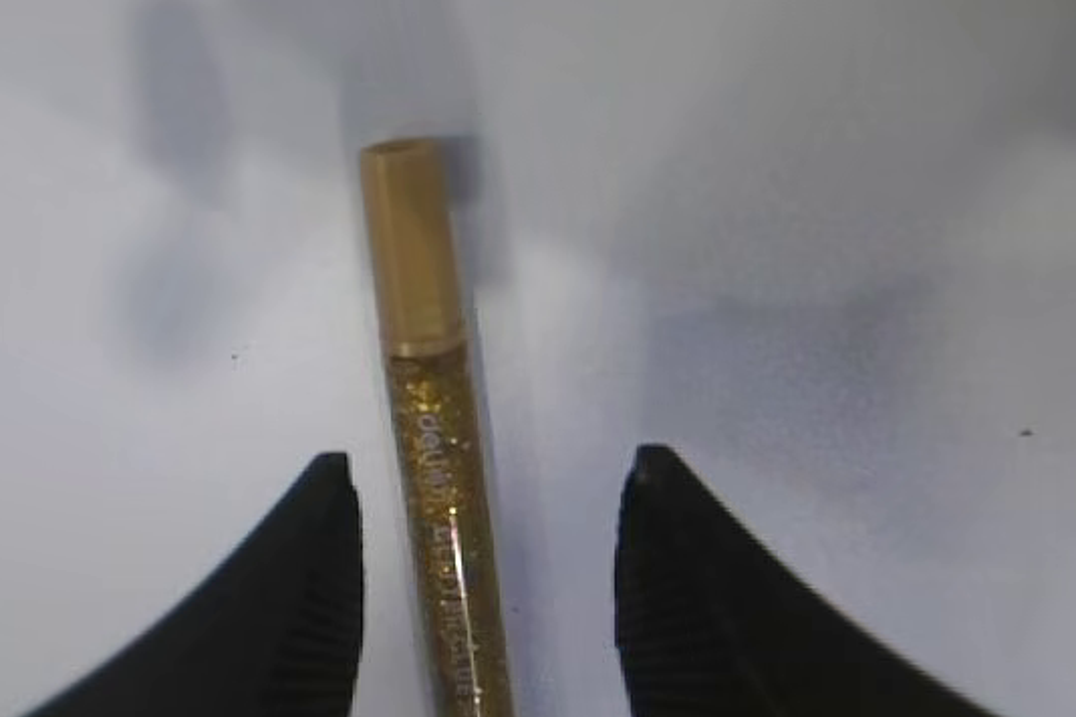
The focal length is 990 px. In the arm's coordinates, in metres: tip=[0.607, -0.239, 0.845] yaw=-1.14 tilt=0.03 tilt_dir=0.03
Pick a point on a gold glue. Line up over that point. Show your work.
Gold glue: pixel (440, 492)
Where the gripper would land: (476, 331)
Error right in the image ≈ -0.006 m
Error up in the image ≈ -0.025 m
Image right, in the arm's axes = (cos(yaw), sin(yaw)) = (cos(-1.14), sin(-1.14)) = (0.418, -0.909)
Image up, in the arm's axes = (-sin(yaw), cos(yaw)) = (0.909, 0.418)
Move = error right × image right + error up × image up = -0.006 × (0.418, -0.909) + (-0.025) × (0.909, 0.418) = (-0.025, -0.005) m
Target = tip + move = (0.607, -0.239) + (-0.025, -0.005) = (0.582, -0.244) m
Distance to move = √((-0.025)² + (-0.005)²) = 0.025 m
Lined up before the move (within 0.02 m)? 0.025 ≥ 0.02, so no
